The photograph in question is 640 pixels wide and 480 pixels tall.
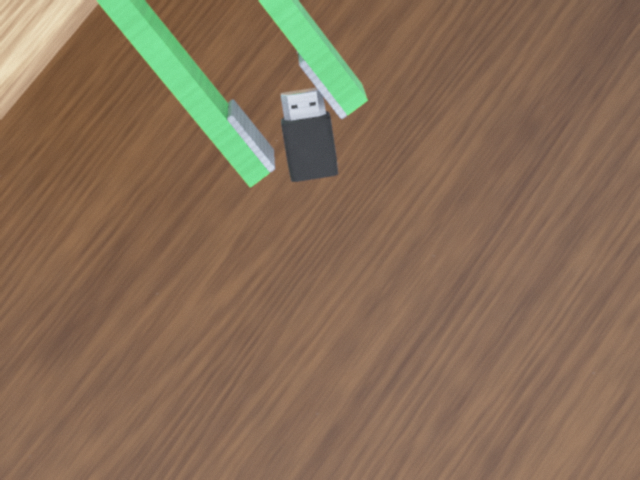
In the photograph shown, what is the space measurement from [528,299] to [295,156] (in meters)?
1.012

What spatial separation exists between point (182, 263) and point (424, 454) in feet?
1.089

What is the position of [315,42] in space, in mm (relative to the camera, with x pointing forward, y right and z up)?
(412, -1, 63)

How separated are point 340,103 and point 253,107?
40.28 inches

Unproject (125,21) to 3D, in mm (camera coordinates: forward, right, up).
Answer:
(407, -62, 69)

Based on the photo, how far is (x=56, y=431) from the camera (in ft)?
4.430

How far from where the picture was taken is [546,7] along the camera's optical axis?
148.1cm

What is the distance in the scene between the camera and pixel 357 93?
41.9 centimetres

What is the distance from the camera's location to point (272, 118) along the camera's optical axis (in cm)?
143.3

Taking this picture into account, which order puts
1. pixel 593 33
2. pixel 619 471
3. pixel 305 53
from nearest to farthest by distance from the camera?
1. pixel 305 53
2. pixel 619 471
3. pixel 593 33

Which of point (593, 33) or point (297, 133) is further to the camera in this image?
point (593, 33)

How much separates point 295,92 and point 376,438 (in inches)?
38.57

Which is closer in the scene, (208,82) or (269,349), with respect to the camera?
(208,82)

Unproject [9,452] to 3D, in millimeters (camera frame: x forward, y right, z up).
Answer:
(1343, -325, -222)

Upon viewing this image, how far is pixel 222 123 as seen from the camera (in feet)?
1.378

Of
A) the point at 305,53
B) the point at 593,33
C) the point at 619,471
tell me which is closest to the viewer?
the point at 305,53

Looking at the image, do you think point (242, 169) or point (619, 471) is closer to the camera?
point (242, 169)

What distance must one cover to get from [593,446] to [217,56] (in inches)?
23.49

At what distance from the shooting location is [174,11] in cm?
145.1

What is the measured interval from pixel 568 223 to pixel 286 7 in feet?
3.492

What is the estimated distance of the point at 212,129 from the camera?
42.1 cm

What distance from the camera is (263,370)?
137.7cm

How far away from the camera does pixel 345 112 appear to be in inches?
16.57
